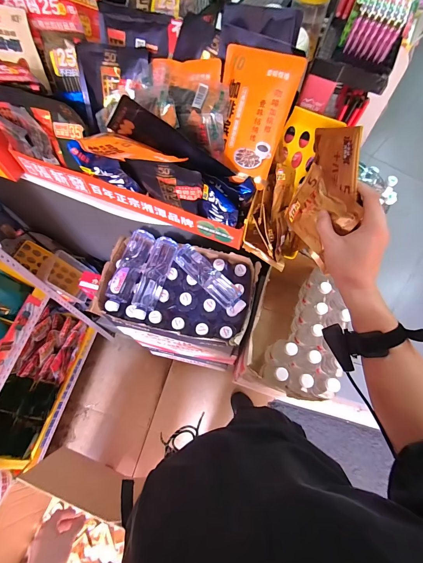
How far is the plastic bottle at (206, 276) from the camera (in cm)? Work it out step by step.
Opposite edges: (179, 247), (242, 310)
True span ≈ 24.2 cm
Span in the image = √((242 - 179)² + (310 - 247)²) = 89 px
Focal length ≈ 280 px
Distance from the camera = focal length × true span / span in the image = 280 × 24.2 / 89 = 76.1 cm
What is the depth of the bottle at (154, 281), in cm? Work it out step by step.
Opposite edges: (167, 237), (137, 312)
True span ≈ 22.4 cm
Span in the image = √((167 - 137)² + (312 - 237)²) = 81 px
Distance from the camera = focal length × true span / span in the image = 280 × 22.4 / 81 = 77.4 cm
